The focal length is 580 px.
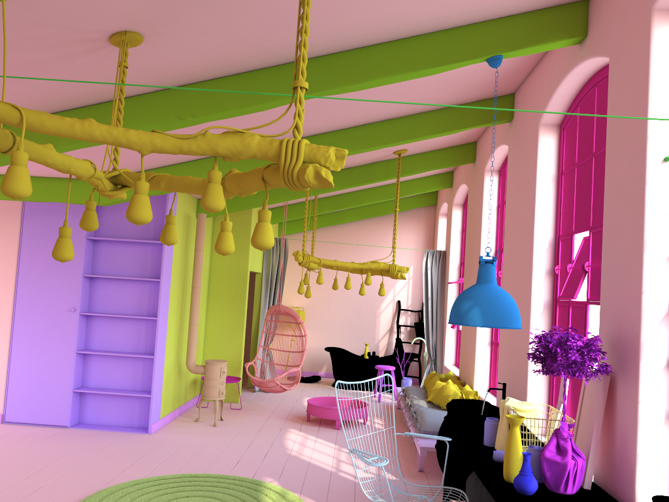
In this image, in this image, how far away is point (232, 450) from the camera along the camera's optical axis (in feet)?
21.5

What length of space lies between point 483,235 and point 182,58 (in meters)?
4.85

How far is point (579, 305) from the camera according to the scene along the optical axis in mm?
4606

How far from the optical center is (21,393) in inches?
279

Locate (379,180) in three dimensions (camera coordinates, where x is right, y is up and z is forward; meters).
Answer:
(0.65, 1.11, 8.31)

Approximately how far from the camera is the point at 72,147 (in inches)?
173

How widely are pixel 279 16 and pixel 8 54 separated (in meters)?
1.62

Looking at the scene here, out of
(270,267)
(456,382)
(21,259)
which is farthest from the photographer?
(270,267)

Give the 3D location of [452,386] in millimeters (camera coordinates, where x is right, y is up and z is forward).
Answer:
(1501, -1640, 7375)

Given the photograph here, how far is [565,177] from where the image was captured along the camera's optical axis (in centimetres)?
515

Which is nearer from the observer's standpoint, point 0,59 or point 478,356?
point 0,59

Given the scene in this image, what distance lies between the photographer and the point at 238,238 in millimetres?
9328

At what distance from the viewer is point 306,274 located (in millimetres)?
8744

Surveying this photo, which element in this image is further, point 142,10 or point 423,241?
point 423,241

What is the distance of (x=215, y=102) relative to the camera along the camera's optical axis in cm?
432

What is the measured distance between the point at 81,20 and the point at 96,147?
7.48 feet

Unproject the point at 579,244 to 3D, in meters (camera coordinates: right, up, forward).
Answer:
(2.22, 0.12, 5.25)

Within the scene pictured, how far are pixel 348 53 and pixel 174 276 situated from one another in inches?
170

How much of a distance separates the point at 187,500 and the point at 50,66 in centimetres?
348

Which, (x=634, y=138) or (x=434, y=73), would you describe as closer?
(x=634, y=138)

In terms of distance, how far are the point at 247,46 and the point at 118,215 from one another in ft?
13.9

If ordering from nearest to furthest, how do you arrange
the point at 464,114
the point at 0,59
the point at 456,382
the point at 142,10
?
the point at 142,10
the point at 0,59
the point at 464,114
the point at 456,382

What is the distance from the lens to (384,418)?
28.8 feet
